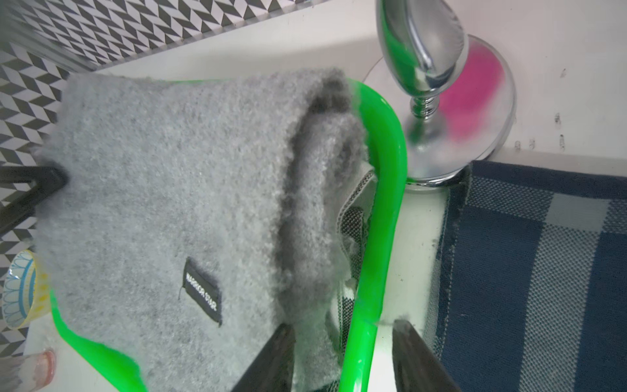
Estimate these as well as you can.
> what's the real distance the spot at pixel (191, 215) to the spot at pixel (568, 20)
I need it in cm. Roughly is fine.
Straight line: 36 centimetres.
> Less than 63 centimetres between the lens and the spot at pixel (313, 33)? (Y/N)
Y
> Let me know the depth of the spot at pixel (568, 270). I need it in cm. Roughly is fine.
About 15 centimetres from the camera.
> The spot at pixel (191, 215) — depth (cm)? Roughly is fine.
Close to 14 centimetres.
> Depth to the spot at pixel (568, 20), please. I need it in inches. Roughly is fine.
About 8 inches from the camera.
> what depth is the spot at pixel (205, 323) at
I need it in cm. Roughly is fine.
I'd say 15 centimetres.
